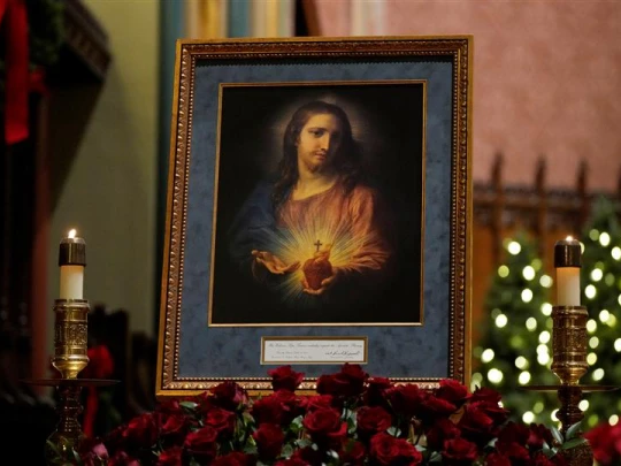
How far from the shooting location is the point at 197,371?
8.13 feet

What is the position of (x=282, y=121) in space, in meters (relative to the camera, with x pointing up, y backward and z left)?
(0.22, -2.63, 0.05)

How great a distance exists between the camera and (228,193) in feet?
8.51

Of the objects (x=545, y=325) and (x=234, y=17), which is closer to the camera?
(x=234, y=17)

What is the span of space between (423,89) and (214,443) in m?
0.95

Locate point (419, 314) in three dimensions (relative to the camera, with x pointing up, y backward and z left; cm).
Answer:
(-15, -249, -20)

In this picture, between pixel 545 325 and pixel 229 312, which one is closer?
pixel 229 312

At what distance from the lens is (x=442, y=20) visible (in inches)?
611

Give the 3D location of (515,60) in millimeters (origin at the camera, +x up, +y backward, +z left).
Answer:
(2023, -15855, -2407)

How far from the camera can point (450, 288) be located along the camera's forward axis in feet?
8.15

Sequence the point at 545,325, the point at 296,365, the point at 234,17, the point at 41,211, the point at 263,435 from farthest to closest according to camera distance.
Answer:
the point at 545,325
the point at 41,211
the point at 234,17
the point at 296,365
the point at 263,435

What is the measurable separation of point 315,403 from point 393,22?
13.7m

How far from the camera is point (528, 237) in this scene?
43.1 ft

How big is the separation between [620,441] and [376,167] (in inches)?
65.8

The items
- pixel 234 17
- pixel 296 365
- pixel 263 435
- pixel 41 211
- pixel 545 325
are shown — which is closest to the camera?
pixel 263 435

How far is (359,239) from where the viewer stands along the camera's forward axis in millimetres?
2531

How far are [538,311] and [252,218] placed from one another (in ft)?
31.5

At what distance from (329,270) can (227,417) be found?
58cm

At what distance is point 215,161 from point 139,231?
174 inches

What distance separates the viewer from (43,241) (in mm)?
6656

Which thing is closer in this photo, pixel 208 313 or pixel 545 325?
pixel 208 313

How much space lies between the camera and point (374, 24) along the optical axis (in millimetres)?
15252

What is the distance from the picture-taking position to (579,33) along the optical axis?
16.2 m
